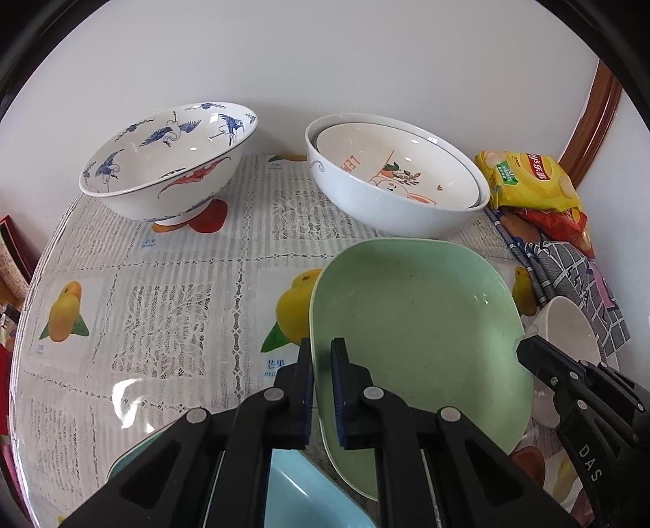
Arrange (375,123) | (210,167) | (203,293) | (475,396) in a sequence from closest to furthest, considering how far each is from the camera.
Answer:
1. (475,396)
2. (210,167)
3. (203,293)
4. (375,123)

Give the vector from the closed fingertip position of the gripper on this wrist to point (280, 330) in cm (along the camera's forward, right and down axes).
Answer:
(3.6, -2.7, -0.2)

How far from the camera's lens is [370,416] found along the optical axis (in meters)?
0.071

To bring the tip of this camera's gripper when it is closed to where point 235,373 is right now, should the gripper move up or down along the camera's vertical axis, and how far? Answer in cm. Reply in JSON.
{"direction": "down", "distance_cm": 2.4}

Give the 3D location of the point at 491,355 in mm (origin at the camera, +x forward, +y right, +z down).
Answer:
(135, 115, 50)

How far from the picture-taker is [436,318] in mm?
150

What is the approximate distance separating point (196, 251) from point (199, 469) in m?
0.186

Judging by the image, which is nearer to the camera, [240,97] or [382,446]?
[382,446]

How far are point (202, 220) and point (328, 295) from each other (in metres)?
0.162

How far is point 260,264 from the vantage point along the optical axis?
19.8 cm

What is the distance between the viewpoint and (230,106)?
0.686 feet

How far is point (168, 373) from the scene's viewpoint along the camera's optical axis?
0.456 ft

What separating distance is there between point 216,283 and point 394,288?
131 mm

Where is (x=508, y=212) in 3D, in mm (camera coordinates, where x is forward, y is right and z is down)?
(292, 285, -107)

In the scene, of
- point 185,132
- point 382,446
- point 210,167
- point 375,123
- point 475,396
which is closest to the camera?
point 382,446

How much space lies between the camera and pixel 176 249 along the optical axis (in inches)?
7.74

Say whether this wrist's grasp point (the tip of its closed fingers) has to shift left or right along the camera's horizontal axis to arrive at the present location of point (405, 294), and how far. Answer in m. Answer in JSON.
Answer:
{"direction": "right", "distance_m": 0.055}

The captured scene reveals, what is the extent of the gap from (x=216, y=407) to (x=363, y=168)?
283mm

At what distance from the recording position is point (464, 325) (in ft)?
0.488

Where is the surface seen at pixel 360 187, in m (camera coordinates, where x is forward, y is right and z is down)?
(0.168, 0.028, -0.068)

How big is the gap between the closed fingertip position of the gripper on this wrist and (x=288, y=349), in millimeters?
40

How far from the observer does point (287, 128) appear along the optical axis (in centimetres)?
28.1

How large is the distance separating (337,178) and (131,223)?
22.1 centimetres

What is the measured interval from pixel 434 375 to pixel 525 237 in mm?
286

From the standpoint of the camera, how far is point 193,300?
0.565 feet

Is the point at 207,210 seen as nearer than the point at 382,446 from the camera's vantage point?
No

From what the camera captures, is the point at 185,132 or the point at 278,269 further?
the point at 185,132
